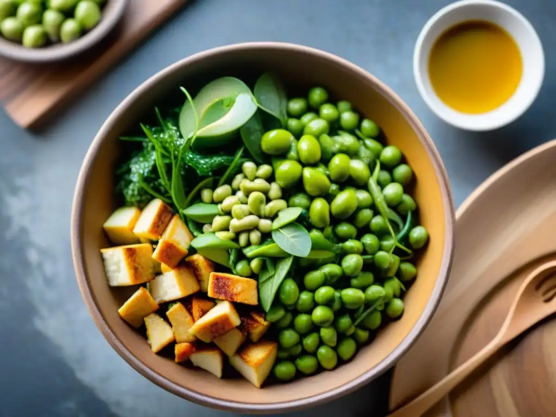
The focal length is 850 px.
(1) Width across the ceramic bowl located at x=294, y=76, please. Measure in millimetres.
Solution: Roughly 178 mm.
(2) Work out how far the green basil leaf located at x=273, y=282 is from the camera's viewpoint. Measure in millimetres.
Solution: About 399 mm from the camera.
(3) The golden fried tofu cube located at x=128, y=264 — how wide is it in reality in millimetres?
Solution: Around 23 mm across.
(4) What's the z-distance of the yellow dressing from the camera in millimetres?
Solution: It's 466 mm away.
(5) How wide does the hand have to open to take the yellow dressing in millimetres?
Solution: Roughly 50 mm.
